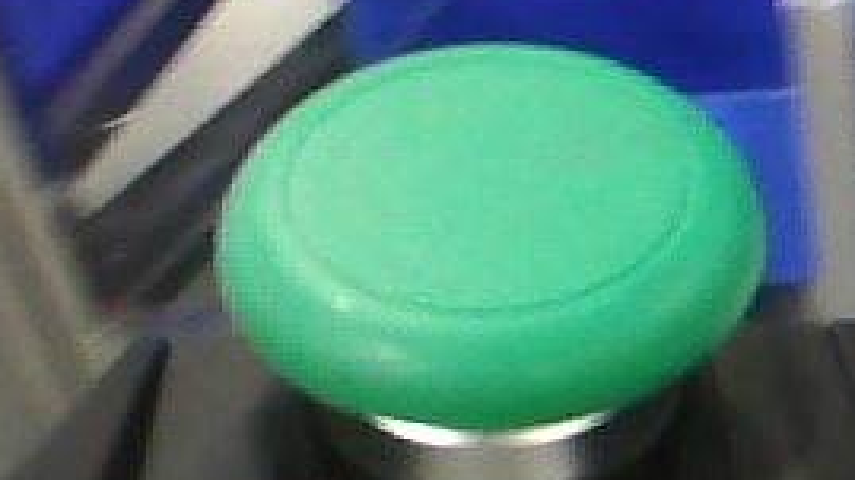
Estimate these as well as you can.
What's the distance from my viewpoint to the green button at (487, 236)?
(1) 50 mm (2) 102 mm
(2) 102 mm
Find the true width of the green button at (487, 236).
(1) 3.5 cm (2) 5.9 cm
(1) 3.5 cm
